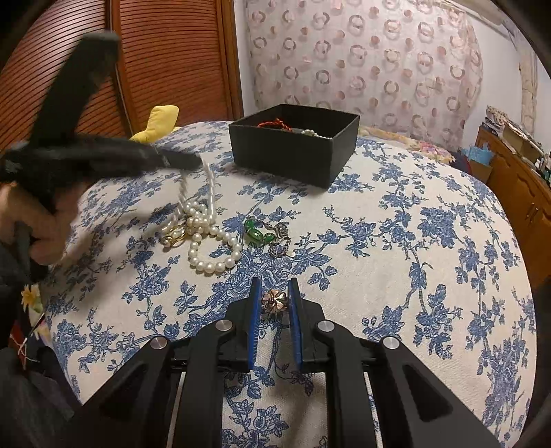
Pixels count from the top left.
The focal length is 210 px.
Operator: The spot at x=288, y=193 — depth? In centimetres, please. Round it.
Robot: Estimated at 22cm.
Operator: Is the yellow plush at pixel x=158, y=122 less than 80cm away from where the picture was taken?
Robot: Yes.
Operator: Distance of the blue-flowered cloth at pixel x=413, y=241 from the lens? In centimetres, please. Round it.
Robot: Depth: 16cm.
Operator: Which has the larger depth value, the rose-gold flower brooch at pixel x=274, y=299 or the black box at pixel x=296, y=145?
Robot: The black box.
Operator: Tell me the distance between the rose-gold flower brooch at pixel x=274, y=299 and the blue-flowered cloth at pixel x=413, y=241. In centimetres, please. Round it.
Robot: Looks like 13cm.
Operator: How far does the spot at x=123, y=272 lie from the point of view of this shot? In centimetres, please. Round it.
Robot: The spot at x=123, y=272 sits about 15cm away.
